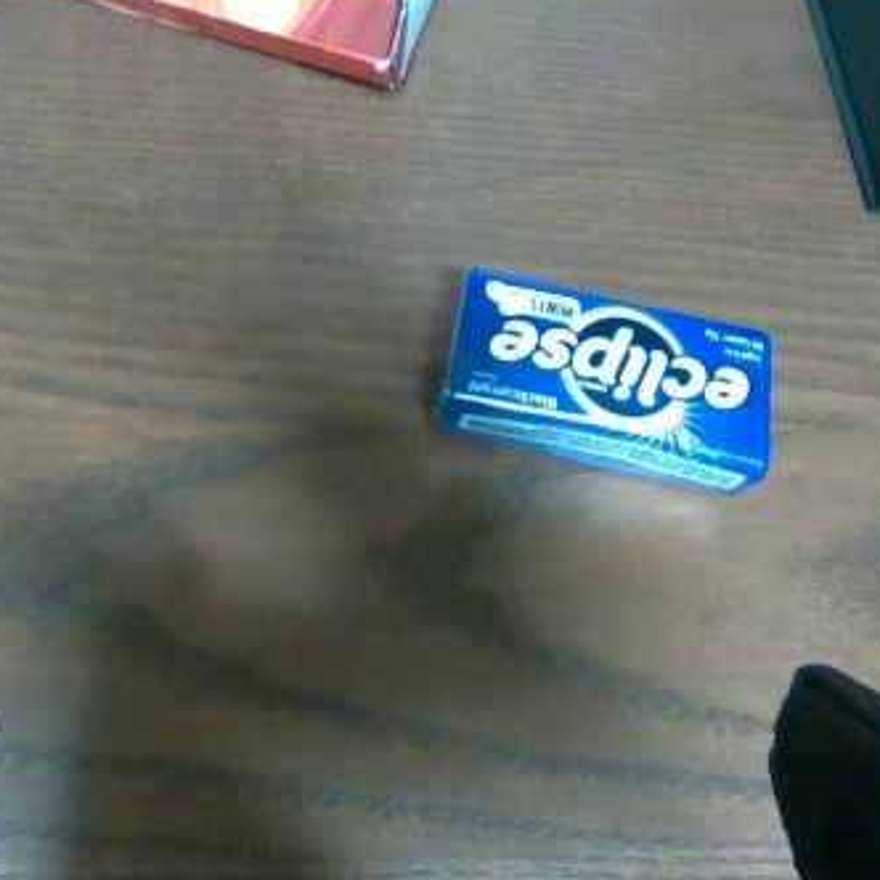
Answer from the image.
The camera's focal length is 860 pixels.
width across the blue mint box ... 3.9cm
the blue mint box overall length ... 7.5cm
